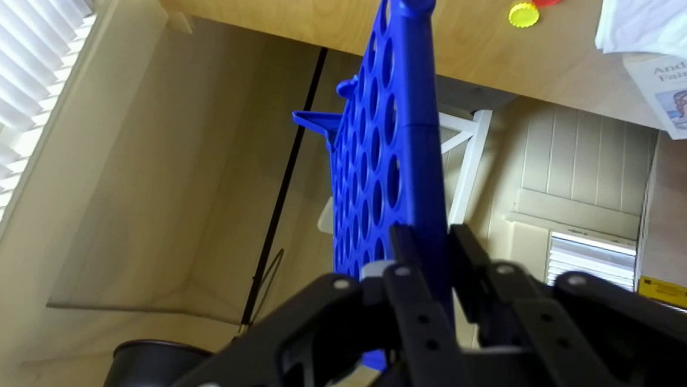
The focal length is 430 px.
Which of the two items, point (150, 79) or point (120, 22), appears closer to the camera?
point (120, 22)

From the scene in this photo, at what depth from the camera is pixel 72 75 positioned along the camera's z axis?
0.57 m

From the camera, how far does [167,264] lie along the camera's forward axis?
1.06 meters

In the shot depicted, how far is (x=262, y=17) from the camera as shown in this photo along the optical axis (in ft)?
2.04

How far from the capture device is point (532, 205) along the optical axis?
1.35 m

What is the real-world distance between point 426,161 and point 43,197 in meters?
0.59

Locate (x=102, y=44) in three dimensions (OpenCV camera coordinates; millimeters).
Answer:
(-330, -204, 601)

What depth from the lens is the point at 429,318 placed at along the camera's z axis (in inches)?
3.79

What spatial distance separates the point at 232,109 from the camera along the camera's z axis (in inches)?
47.94

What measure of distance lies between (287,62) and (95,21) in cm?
81.5

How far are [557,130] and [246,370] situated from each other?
1.50m

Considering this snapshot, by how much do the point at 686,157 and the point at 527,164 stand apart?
488 millimetres

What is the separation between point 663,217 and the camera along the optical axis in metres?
1.30

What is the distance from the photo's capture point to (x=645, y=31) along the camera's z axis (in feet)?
1.50

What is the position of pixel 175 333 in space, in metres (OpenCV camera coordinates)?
(-0.444, 0.373, 1.148)

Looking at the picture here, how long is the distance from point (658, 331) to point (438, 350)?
5.4 centimetres

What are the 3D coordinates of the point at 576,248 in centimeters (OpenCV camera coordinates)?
(73.6, 17.6, 133.9)

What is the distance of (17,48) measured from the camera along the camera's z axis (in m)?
0.49

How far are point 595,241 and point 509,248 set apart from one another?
275 mm

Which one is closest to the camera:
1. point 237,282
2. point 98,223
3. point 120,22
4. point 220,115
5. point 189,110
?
point 120,22

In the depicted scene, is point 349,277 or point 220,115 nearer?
point 349,277

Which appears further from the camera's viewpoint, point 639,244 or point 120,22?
point 639,244

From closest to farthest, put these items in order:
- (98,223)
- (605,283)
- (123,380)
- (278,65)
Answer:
1. (605,283)
2. (123,380)
3. (98,223)
4. (278,65)
